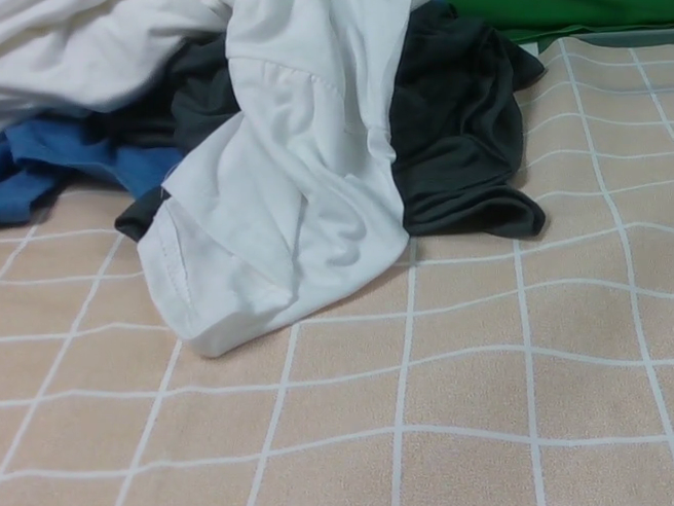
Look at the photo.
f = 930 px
Tell me if the surface at x=149, y=191 is nearer to the camera than 10 in.
Answer: nope
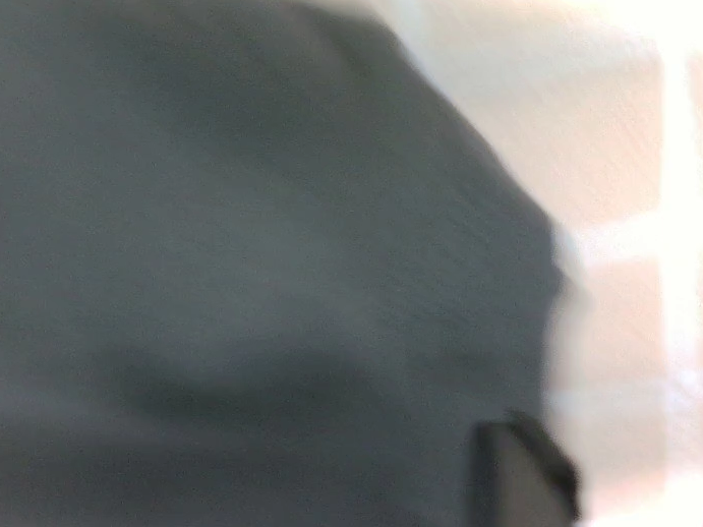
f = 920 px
Tell me if the surface at x=140, y=261 is nearer to the camera than 3 in.
Answer: nope
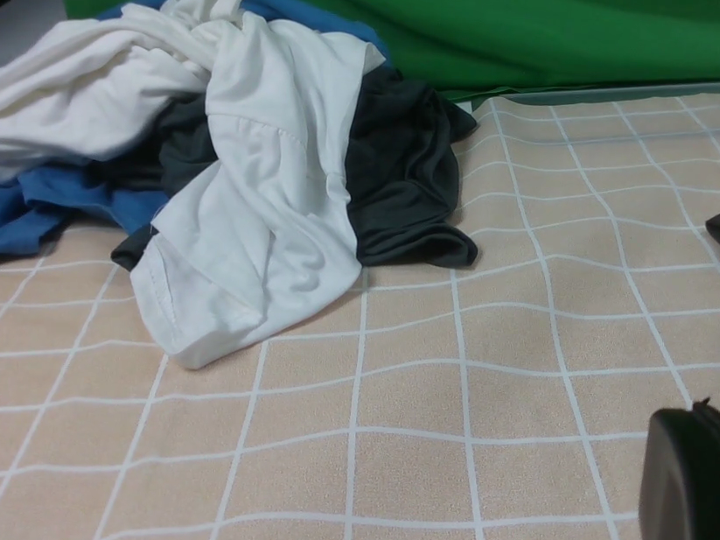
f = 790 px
Tell me if the surface at x=493, y=492 is nearer to the camera than 5 in.
Answer: nope
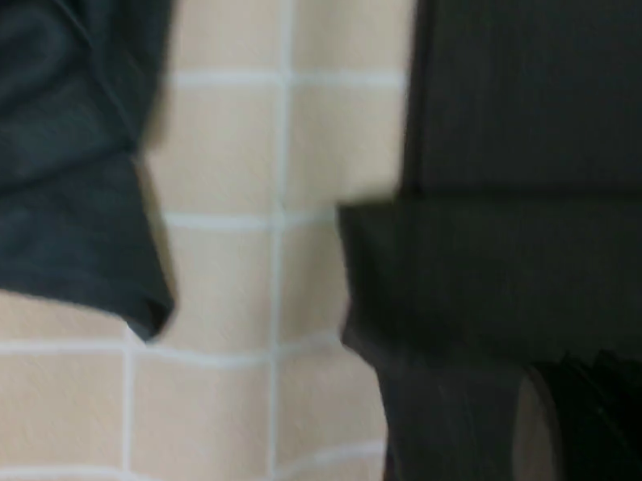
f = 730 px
Tell me if the surface at x=17, y=281 is nearer to the camera than 3.3 in.
Answer: nope
